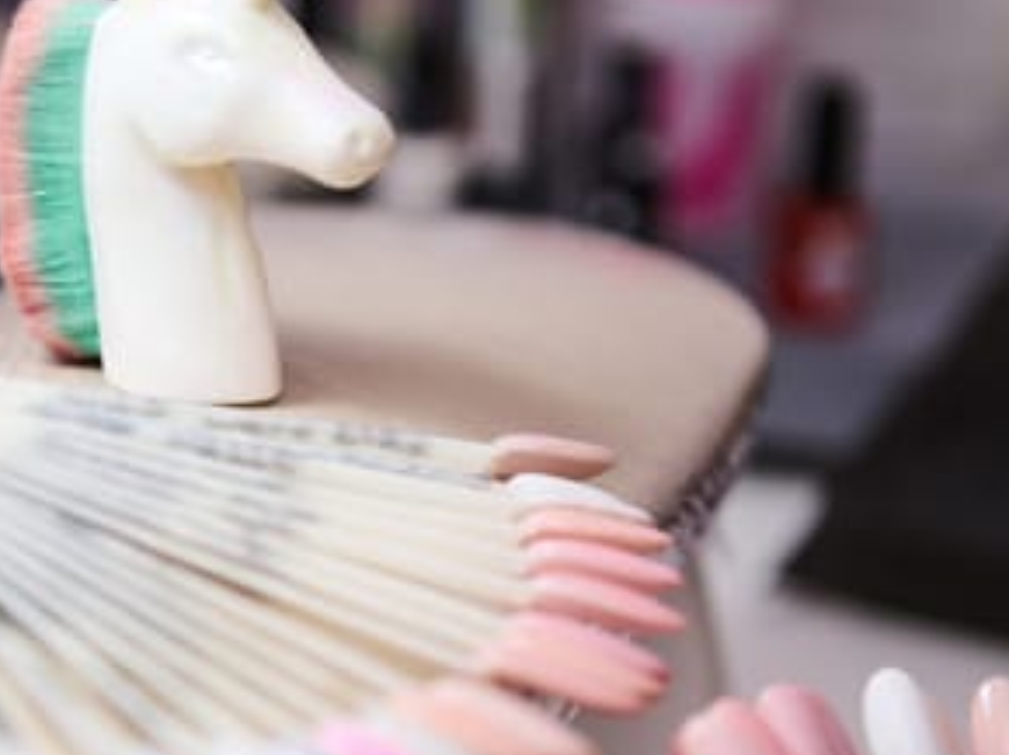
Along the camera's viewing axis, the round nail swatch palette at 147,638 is 0.52 m out.
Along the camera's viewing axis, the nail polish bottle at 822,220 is 1.00 m out.
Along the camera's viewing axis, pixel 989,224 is 1.10 m out.
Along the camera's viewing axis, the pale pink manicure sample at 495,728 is 0.51 m out.
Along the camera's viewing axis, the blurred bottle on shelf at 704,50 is 1.06 m out.
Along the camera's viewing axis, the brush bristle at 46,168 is 0.60 m out.
